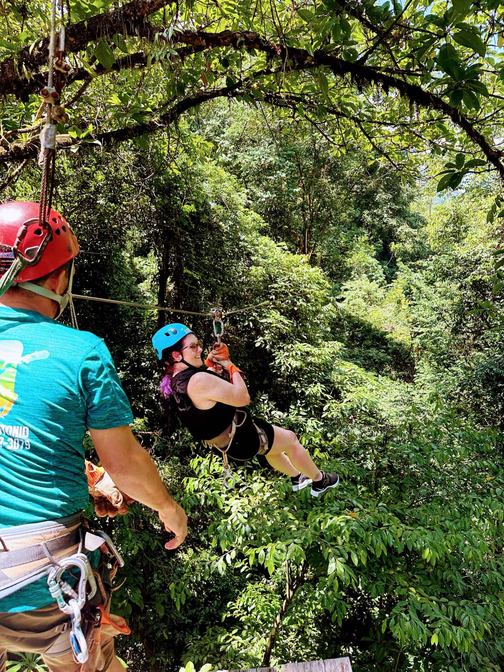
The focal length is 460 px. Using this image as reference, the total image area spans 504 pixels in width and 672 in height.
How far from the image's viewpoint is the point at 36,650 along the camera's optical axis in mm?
1019

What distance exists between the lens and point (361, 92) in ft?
7.76

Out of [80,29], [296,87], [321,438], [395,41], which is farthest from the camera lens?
[321,438]

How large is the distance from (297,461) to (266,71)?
2.39m

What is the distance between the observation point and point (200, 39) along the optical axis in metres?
2.19

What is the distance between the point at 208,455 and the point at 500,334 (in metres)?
5.89

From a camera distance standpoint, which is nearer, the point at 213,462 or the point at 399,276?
the point at 213,462

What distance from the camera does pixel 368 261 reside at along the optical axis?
14070 mm

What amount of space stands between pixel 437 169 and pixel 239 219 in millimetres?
3761

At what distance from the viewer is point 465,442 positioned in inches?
154

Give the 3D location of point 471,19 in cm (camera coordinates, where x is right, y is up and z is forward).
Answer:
(140, 202, 291)

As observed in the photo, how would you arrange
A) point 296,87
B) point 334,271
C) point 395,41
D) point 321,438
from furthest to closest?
point 334,271, point 321,438, point 296,87, point 395,41

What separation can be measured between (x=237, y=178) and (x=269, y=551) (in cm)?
1013

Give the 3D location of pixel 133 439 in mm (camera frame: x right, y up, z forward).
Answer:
(-265, -232, 1021)

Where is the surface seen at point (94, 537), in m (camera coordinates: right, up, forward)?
(-0.36, -0.47, 1.06)

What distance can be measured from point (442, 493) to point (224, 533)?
5.88 ft

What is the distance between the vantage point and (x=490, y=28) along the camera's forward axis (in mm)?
2156

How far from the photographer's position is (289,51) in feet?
7.22

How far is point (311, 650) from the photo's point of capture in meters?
4.51

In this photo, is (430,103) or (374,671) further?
(374,671)

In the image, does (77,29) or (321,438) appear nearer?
(77,29)

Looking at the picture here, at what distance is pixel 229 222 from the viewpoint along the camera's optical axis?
730 cm

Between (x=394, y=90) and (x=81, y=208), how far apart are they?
4.58 meters
